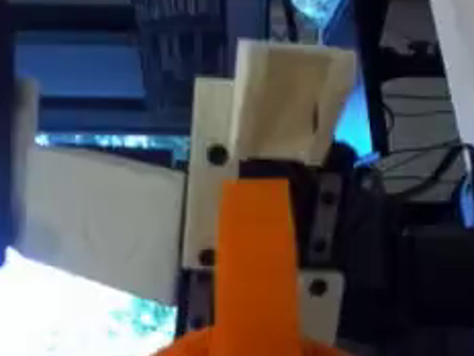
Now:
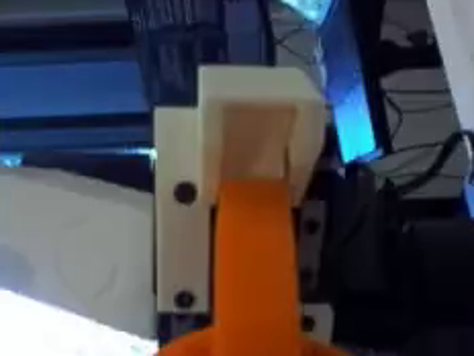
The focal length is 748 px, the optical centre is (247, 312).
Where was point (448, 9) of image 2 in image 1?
[456, 26]
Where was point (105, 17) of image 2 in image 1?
[104, 2]
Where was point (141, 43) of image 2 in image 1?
[143, 31]
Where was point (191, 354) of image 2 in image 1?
on the gripper
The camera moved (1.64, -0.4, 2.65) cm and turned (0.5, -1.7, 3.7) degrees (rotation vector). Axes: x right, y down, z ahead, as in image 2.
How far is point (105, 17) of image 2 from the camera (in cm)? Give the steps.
In image 1: (104, 2)
Lens distortion: small
Corrected for the turn = (104, 2) rotated by (-0.5, 1.7, -3.7) degrees = (108, 20)
Shift in x = 108 - 105 = 3 px, too small to triangulate
Estimated depth ~ 372.3 cm
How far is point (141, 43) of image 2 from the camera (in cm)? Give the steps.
In image 1: (143, 31)
Lens distortion: small
Corrected for the turn = (143, 31) rotated by (-0.5, 1.7, -3.7) degrees = (148, 46)
Shift in x = 148 - 141 = 7 px, too small to triangulate
Estimated depth ~ 210.2 cm
